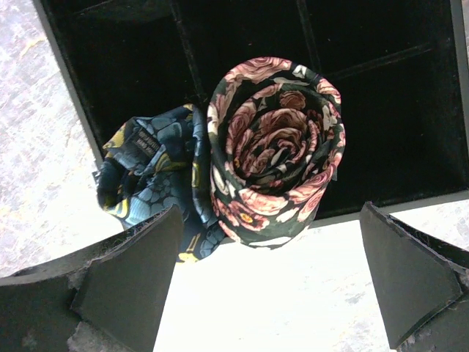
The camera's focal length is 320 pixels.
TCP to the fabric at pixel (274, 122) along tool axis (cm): 8
